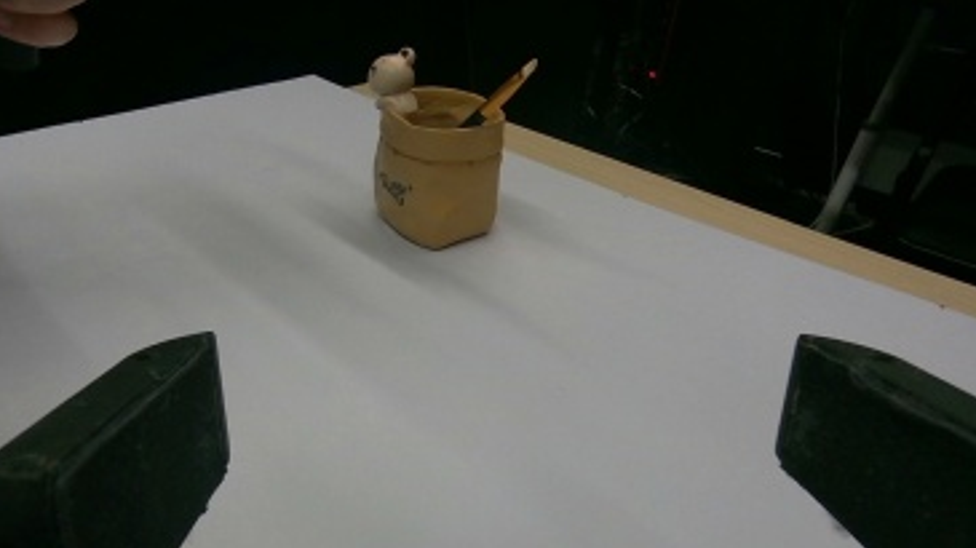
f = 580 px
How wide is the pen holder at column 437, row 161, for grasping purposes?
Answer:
7.5 cm.
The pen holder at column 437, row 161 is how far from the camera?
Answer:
32.1 cm.
